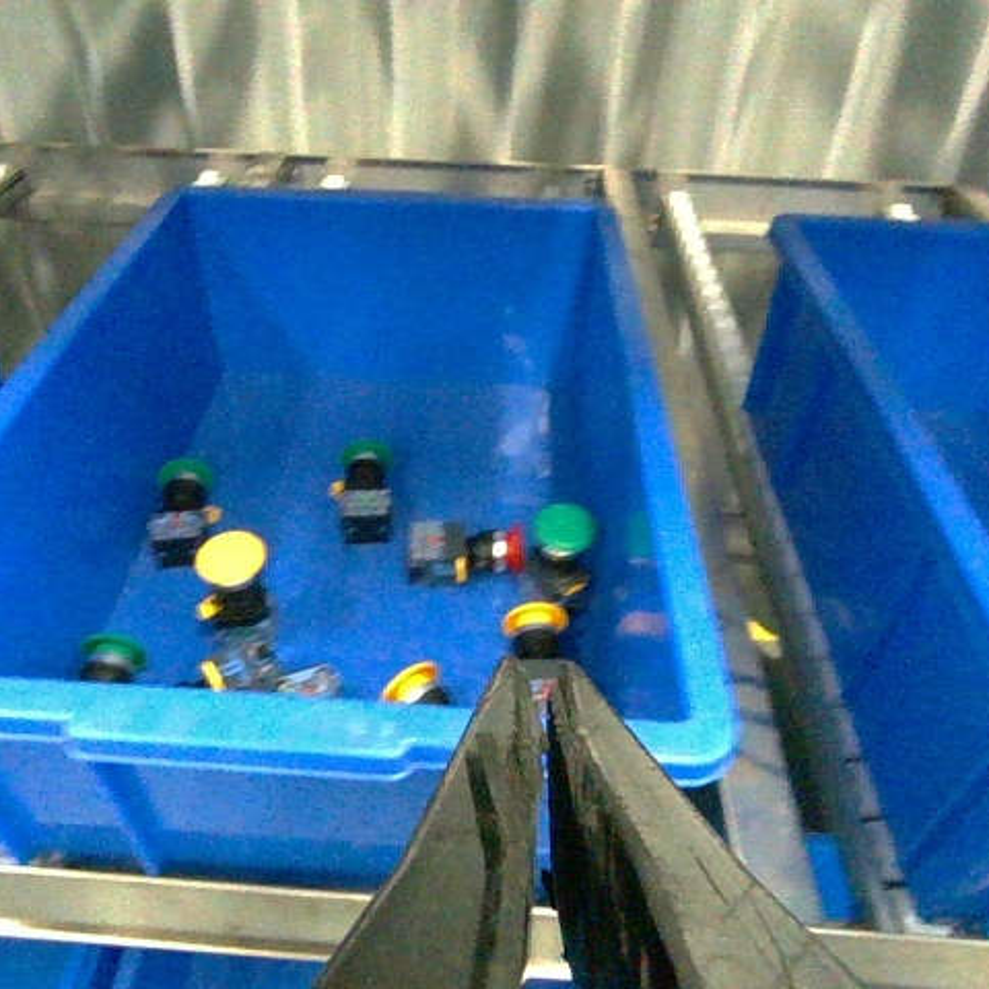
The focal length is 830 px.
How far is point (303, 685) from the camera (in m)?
0.465
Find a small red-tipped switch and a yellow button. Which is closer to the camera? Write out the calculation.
Small red-tipped switch: at (470, 553), depth ≈ 56.7 cm
Yellow button: at (229, 559), depth ≈ 51.6 cm
Comparison: 51.6 < 56.7
Answer: yellow button
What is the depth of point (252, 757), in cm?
29.1
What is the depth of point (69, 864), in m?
0.414
